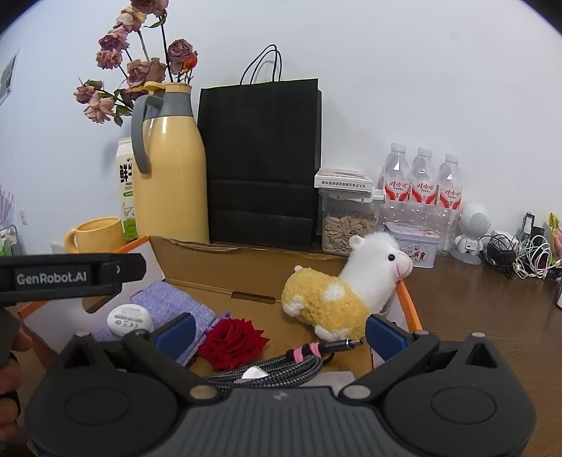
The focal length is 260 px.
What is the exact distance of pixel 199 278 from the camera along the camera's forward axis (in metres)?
0.347

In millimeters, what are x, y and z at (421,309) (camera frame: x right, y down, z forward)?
(194, 77, 319)

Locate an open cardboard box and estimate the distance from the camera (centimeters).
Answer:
[197,260], 33.6 centimeters

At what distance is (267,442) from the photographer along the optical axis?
4.0 centimetres

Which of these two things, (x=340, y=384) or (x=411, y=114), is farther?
(x=411, y=114)

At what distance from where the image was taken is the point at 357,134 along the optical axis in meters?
0.513

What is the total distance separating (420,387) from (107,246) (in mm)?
468

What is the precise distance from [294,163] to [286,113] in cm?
9.6

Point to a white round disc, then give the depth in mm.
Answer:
(129, 319), 190 mm

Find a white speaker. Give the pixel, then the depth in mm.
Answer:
[472, 231], 462 mm

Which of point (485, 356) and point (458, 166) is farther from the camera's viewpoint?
point (458, 166)

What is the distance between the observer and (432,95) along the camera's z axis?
0.432 meters

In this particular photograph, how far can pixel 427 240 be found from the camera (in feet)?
1.407

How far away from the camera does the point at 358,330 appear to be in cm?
22.4

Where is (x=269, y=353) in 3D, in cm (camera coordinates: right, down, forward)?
(-1.2, 9.8, 24.4)

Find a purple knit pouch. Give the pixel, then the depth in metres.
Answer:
(175, 299), 0.255 metres

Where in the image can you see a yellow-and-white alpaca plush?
(337,299)

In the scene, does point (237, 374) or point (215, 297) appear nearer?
point (237, 374)

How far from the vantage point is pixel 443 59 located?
38.6 cm

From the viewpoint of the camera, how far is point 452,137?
454 mm

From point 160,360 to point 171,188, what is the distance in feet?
1.227

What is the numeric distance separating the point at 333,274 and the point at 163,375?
255 millimetres

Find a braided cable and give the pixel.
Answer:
[277,367]
